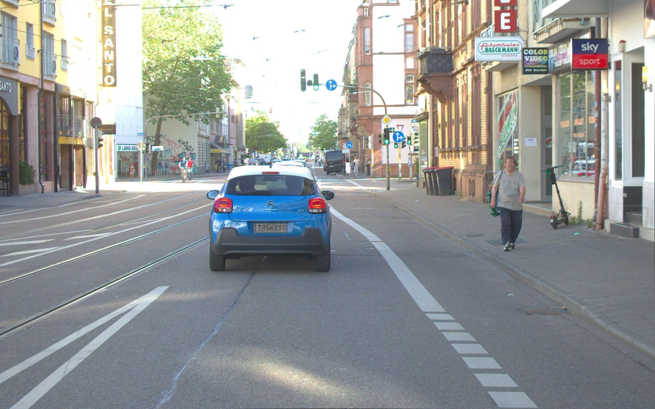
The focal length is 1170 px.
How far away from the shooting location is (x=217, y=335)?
10409mm

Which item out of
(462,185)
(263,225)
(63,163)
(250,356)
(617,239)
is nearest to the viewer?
(250,356)

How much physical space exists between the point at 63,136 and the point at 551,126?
107 ft

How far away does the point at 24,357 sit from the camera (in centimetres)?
919

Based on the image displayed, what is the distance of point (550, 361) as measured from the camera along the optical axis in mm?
9292

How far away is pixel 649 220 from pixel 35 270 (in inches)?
389

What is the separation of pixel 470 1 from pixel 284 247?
25.7 metres

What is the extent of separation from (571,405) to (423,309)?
15.6ft

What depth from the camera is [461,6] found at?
46225 mm

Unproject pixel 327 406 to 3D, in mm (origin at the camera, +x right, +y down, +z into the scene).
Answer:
(14, 1303, 7448)

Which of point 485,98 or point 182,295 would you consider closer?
point 182,295

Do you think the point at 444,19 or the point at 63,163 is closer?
the point at 444,19

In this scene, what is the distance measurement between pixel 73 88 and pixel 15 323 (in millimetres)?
49418

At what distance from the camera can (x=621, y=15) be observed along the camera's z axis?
20.8 metres

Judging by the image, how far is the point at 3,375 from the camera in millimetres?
8275

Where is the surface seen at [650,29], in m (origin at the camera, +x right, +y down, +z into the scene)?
(5.28, -2.76, 18.98)

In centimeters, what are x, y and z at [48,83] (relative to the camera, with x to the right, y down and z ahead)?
(-1271, -535, 5371)

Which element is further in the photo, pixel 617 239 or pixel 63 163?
pixel 63 163

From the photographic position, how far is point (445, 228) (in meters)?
26.4

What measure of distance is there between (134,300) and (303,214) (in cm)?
339

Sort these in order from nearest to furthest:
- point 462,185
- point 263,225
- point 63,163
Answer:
point 263,225 < point 462,185 < point 63,163

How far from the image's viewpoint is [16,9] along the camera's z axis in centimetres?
4833

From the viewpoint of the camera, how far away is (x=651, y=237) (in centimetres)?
1865
